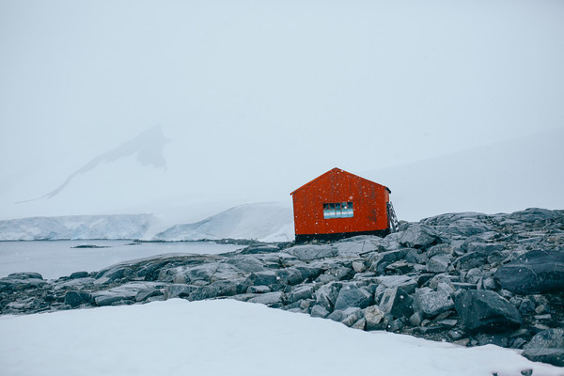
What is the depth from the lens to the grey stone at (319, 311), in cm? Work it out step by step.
Edge pixels: (310, 312), (329, 312)
True size across the line of sight ≈ 38.5 cm
Size in pixels = 329 - 310 = 19 px
Focal length ≈ 350 px
Depth = focal length × true size / size in pixels = 350 × 38.5 / 19 = 709.2 cm
